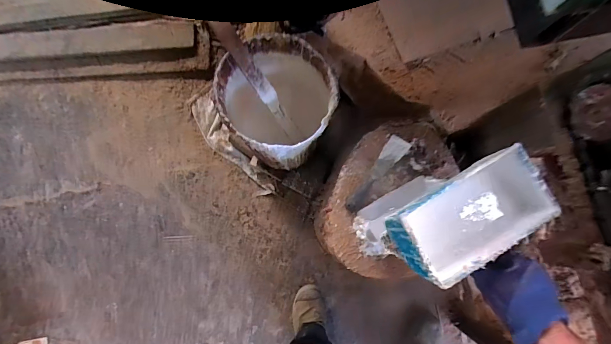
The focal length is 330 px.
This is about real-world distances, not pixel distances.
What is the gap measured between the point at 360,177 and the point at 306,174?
13.66 inches

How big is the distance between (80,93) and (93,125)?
156 mm

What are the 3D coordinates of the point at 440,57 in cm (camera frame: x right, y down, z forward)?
(53.1, -45.1, 128.2)

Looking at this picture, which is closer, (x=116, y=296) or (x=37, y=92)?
(x=116, y=296)

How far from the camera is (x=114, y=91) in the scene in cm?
126.8

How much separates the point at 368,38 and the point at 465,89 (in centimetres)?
42.2

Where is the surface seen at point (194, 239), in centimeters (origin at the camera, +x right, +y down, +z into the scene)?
(-38.7, 23.6, 114.0)

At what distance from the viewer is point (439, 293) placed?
1.09 meters

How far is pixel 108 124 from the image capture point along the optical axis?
1235 millimetres

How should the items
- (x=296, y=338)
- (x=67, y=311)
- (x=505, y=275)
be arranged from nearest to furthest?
(x=505, y=275)
(x=296, y=338)
(x=67, y=311)

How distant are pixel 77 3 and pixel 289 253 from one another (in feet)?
4.50

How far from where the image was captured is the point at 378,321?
1.10 m

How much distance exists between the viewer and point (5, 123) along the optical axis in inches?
49.77

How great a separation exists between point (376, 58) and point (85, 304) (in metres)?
1.37

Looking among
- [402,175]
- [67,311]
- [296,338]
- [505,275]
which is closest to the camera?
[505,275]

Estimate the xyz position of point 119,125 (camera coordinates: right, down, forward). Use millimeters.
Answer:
(-701, -174, 1233)

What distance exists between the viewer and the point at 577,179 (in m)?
0.45

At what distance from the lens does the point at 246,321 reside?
1.09 metres

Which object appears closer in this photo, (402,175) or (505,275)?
(505,275)

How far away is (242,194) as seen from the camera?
115.4 cm

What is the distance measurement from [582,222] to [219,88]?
74.4 cm

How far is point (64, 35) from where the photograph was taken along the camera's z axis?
4.175 feet

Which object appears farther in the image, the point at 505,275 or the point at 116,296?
the point at 116,296
